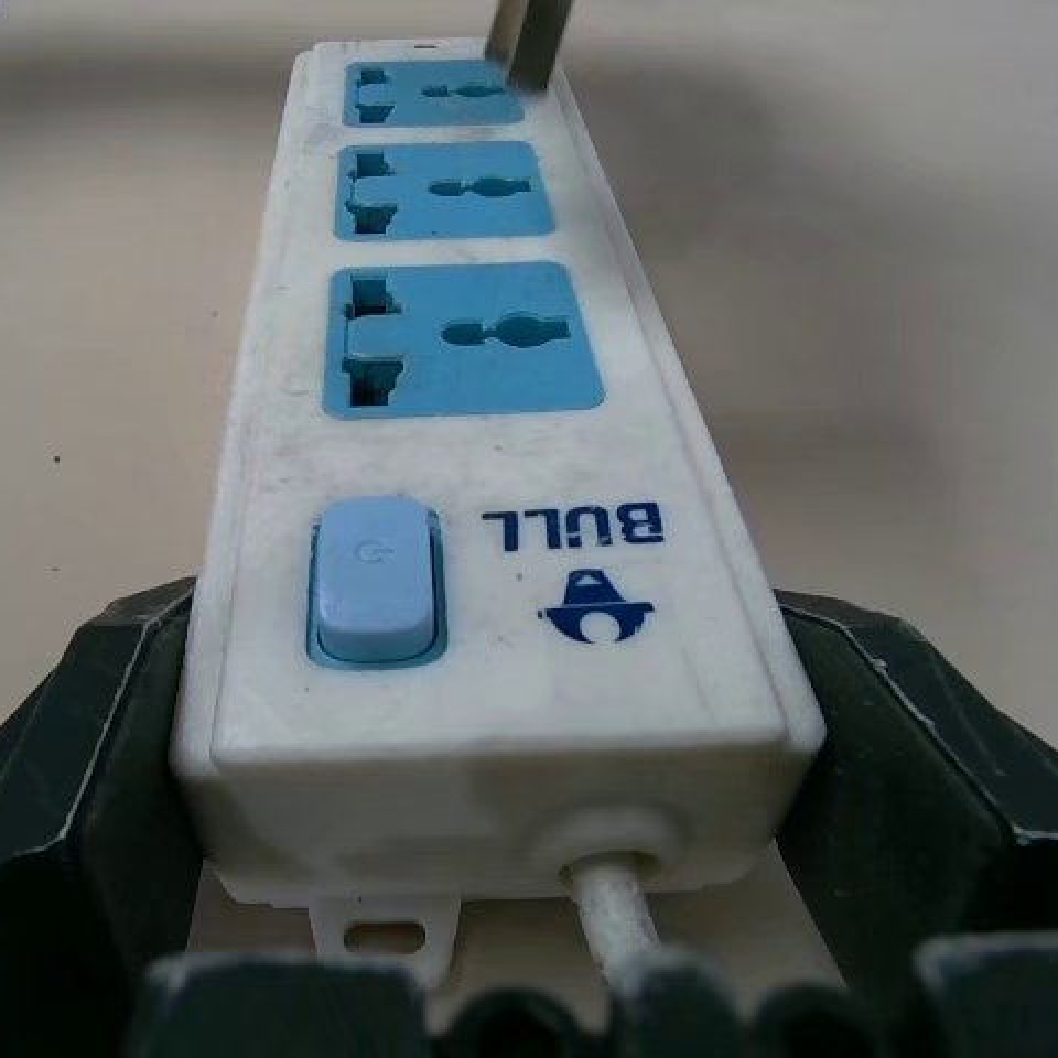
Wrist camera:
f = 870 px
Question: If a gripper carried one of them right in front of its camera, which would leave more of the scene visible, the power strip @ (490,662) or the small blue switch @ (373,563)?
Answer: the small blue switch

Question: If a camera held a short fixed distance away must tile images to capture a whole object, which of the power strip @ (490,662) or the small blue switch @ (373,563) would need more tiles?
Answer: the power strip

